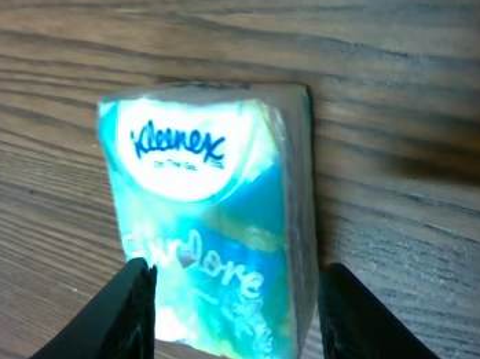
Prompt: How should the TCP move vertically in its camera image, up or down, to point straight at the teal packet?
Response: Up

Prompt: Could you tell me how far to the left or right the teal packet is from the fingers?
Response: 1.0cm left

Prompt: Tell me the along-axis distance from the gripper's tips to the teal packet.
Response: 1.9cm

